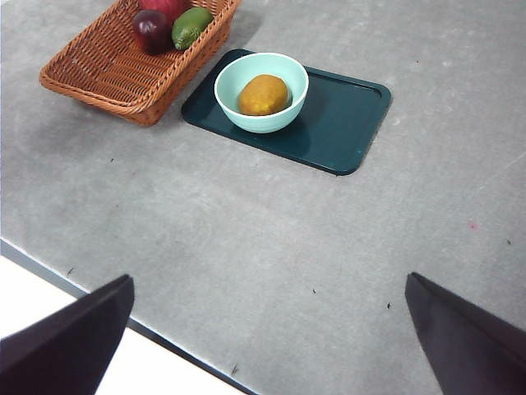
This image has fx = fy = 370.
I need the offset from my fingertips to the yellow-brown fruit along my own left/right, up/down and forward/back axes.
(A) 8mm left / 20mm down / 385mm forward (B) 8mm left / 20mm up / 385mm forward
Answer: (B) 8mm left / 20mm up / 385mm forward
how far left or right do the fingers have to go to be in line with the dark plate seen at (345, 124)
(A) 101mm right (B) 101mm left
Answer: (A) 101mm right
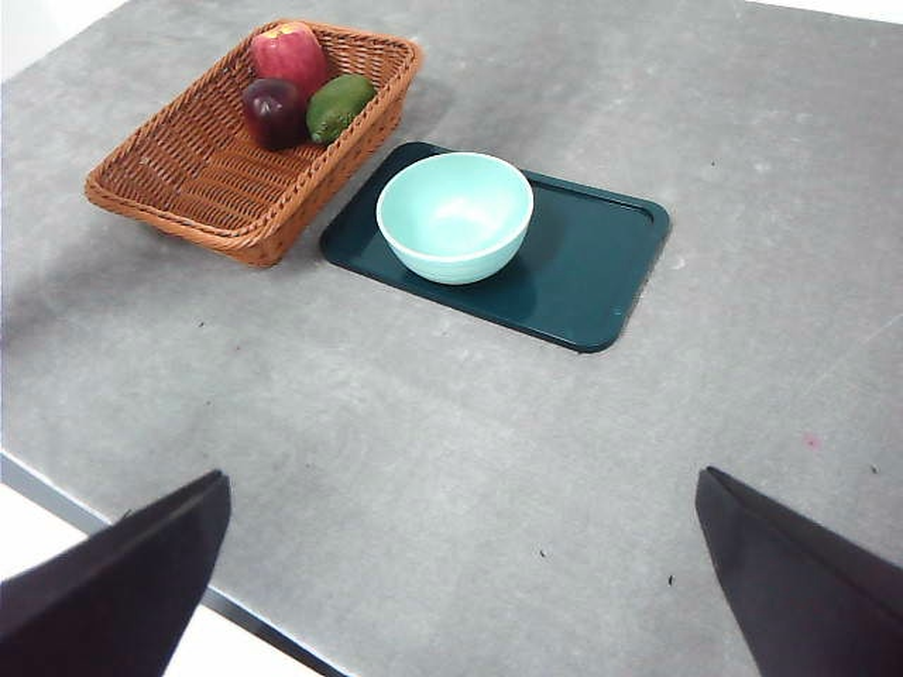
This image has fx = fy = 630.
how far left or right do the fingers have to go to be in line with the dark tray seen at (586, 270)
(A) 98mm left (B) 98mm right
Answer: (B) 98mm right
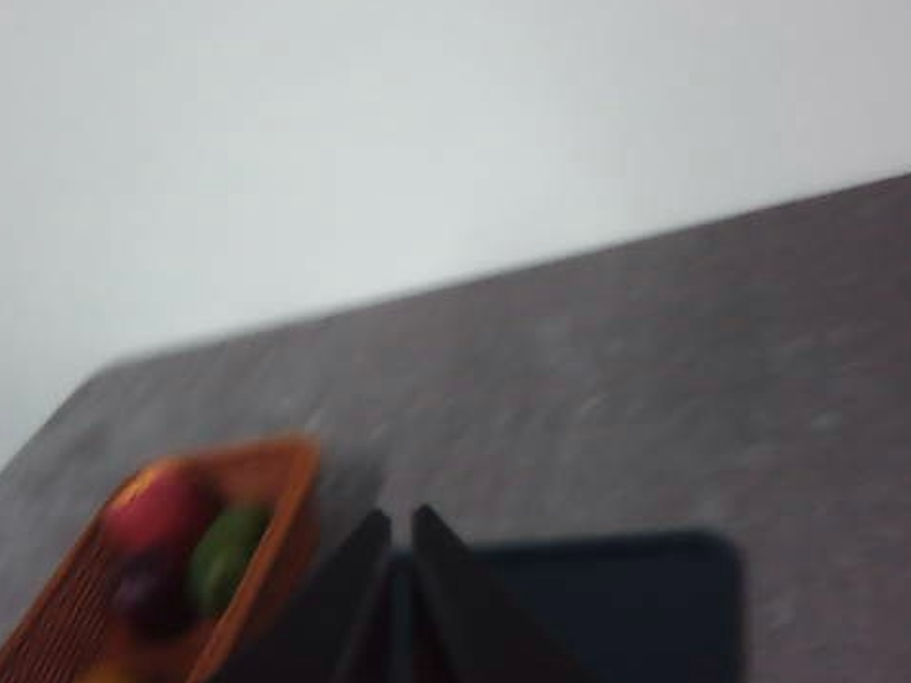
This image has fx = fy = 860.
how far left or right do the fingers have to go to be in line with the plate seen at (612, 630)
(A) 112mm left (B) 112mm right
Answer: (B) 112mm right
